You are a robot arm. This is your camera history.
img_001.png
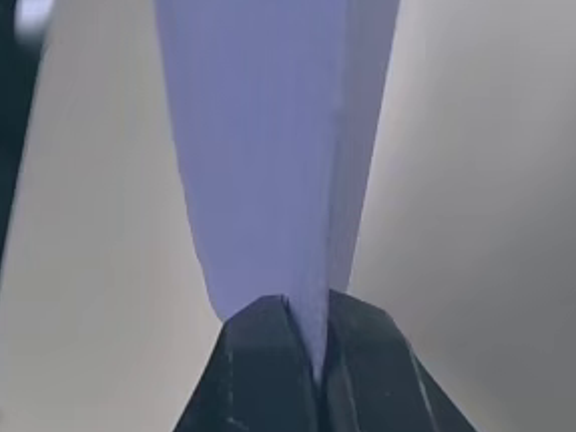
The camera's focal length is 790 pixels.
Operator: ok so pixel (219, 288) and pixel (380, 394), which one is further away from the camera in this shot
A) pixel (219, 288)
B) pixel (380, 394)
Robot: A
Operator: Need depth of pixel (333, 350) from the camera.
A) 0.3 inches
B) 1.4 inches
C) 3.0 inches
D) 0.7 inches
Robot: C
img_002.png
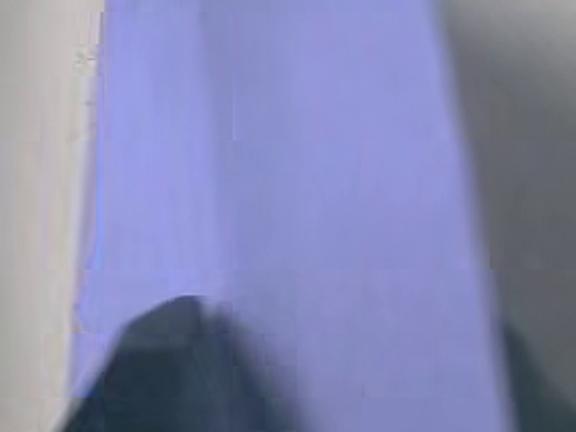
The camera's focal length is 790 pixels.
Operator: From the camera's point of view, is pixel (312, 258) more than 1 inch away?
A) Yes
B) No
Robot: A
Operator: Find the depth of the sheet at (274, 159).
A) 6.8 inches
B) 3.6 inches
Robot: B
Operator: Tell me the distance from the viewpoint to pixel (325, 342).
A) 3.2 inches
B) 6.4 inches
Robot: A
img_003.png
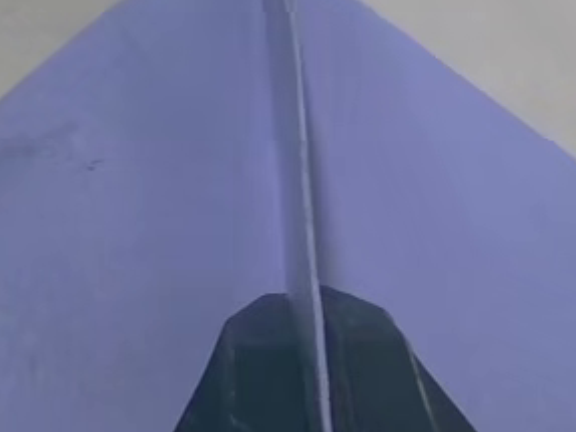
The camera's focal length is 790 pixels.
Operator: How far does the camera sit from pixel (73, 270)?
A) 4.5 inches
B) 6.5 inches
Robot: A
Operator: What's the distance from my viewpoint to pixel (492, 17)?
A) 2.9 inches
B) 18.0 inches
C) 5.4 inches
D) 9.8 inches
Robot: C
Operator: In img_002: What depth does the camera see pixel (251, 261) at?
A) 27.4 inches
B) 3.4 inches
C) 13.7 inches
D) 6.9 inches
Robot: B
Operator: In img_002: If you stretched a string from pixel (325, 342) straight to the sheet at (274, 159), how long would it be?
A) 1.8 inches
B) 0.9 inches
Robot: B
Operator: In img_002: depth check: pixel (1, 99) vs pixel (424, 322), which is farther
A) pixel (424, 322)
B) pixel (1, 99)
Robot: B
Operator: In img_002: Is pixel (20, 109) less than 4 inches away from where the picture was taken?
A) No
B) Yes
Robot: A
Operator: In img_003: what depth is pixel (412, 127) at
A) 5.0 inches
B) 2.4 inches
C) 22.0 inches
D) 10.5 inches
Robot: A
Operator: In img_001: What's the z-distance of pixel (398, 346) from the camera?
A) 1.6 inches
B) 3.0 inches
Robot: B
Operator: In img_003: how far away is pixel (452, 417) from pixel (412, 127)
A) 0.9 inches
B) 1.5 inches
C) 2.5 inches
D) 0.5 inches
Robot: C
